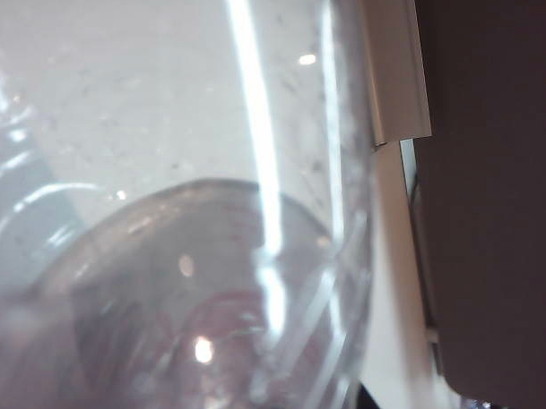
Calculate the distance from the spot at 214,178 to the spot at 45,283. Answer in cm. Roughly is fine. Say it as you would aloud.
Twelve centimetres.
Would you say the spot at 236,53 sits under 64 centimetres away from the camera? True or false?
True.
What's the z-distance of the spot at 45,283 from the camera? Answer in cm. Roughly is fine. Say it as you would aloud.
Nineteen centimetres.
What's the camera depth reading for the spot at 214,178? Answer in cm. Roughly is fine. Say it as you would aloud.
Twenty-seven centimetres.
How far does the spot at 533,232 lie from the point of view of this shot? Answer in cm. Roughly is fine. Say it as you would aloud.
Forty-seven centimetres.
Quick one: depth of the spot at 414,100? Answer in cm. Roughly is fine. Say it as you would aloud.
Forty-eight centimetres.
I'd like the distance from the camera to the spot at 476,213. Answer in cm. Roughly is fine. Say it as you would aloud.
Fifty-one centimetres.
